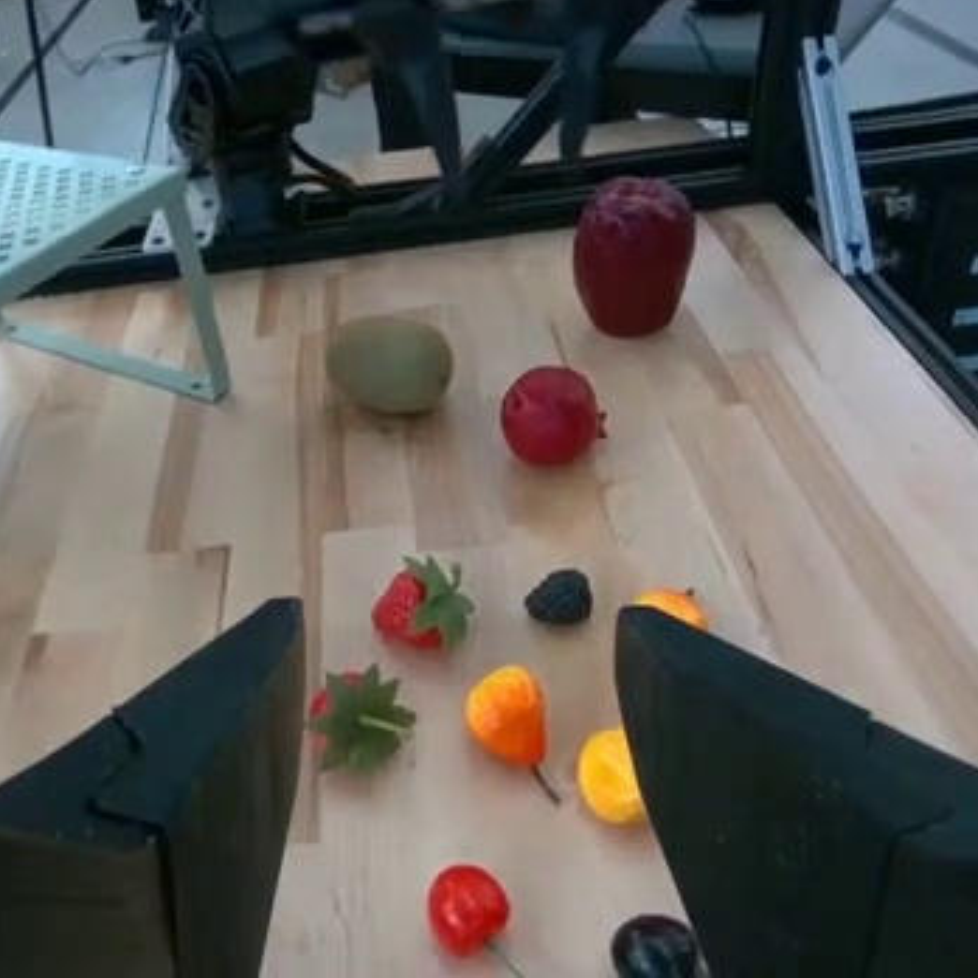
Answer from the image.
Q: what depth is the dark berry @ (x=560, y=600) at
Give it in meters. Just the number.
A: 0.364
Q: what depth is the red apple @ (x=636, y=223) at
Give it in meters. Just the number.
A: 0.480
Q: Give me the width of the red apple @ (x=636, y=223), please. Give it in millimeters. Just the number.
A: 63
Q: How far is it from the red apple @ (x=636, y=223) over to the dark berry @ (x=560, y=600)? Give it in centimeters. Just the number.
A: 22.6
